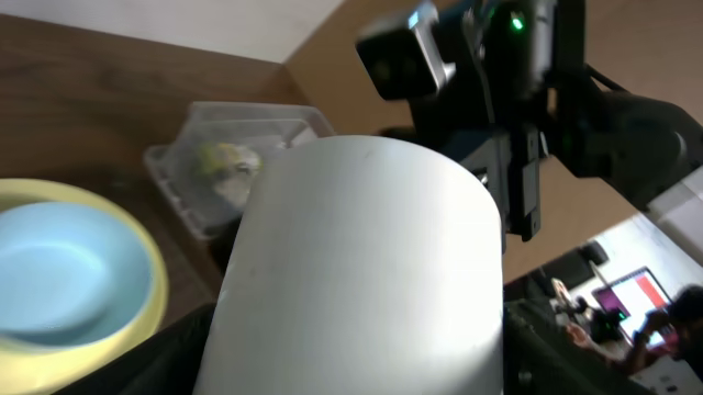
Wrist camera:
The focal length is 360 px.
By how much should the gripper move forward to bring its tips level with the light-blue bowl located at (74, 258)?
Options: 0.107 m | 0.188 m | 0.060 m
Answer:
0.188 m
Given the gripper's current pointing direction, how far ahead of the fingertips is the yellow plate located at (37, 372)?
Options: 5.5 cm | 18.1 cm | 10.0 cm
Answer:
10.0 cm
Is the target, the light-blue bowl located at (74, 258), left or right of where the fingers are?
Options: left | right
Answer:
left
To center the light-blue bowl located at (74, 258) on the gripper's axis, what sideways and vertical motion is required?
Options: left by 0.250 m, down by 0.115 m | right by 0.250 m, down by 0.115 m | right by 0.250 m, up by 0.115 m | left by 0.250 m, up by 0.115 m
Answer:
left by 0.250 m, down by 0.115 m
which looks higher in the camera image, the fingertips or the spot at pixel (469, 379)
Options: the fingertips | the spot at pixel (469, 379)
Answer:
the fingertips
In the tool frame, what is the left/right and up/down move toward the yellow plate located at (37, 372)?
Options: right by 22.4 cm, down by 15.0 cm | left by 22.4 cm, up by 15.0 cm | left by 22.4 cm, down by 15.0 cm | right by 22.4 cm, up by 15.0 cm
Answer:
left by 22.4 cm, down by 15.0 cm
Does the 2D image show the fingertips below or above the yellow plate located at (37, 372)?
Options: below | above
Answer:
above
